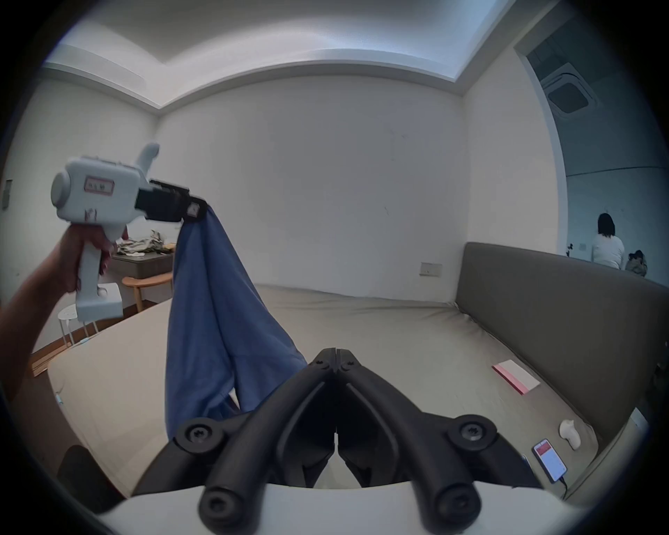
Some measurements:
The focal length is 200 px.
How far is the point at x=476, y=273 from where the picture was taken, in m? Depth: 1.11 m.
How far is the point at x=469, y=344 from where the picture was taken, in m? Depth: 0.79 m.
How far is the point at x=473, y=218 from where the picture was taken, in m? Depth: 1.24 m.
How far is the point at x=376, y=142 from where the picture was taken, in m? Depth: 1.26 m.
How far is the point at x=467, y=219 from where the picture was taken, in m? Depth: 1.30 m.
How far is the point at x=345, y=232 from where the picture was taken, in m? Depth: 1.39 m.
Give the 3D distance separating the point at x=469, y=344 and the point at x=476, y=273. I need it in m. The distance is about 0.55 m.
